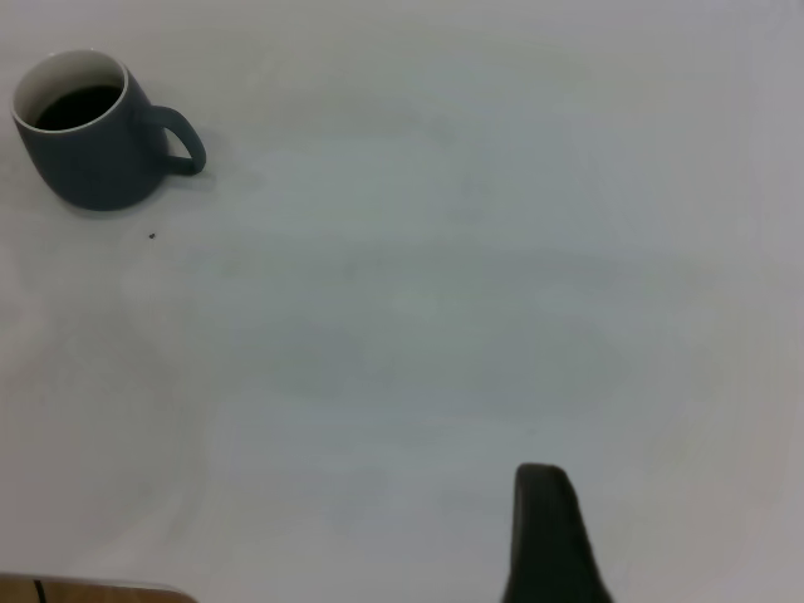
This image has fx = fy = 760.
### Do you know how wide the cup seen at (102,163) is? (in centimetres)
9.1 centimetres

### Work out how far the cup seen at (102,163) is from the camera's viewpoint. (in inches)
21.3 inches

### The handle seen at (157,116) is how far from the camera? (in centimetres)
54.6 centimetres

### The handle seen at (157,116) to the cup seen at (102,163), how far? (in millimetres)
51 millimetres

